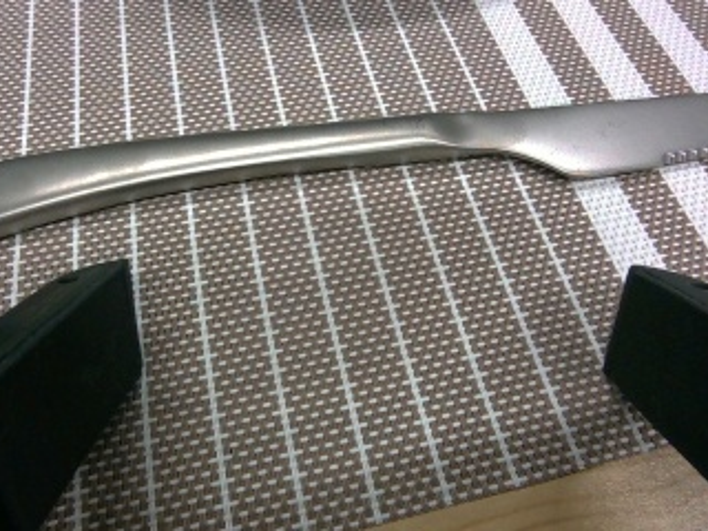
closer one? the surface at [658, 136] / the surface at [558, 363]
surface at [558, 363]
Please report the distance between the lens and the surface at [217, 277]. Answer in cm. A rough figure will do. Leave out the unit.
10
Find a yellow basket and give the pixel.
Not in this picture.
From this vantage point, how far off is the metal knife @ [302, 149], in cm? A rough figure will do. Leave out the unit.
11
